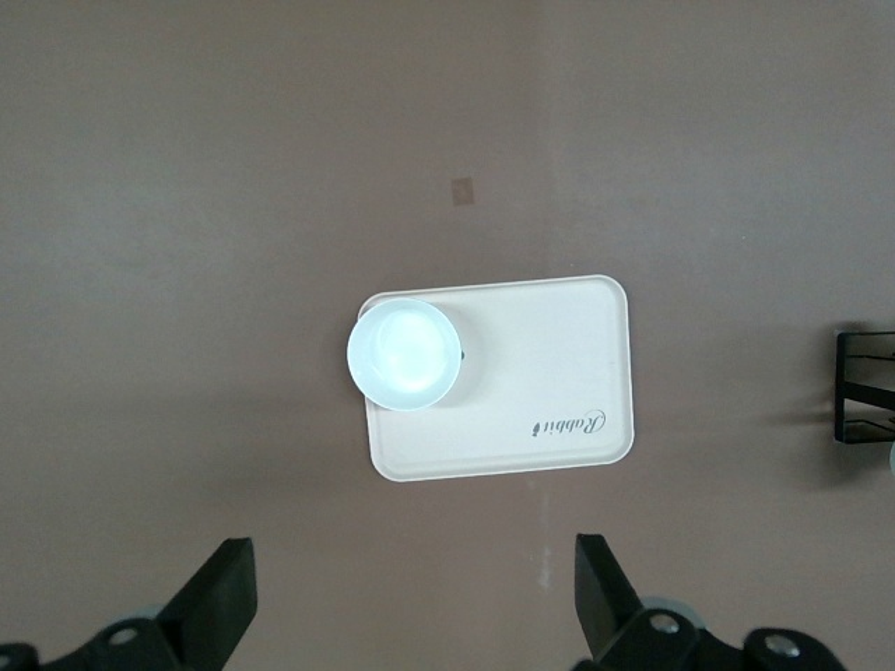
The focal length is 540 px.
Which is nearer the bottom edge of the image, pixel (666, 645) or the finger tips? pixel (666, 645)
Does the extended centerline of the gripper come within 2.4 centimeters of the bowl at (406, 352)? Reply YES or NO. NO
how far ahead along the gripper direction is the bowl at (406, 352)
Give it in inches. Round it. 17 inches
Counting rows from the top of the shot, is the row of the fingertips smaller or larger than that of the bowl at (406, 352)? larger
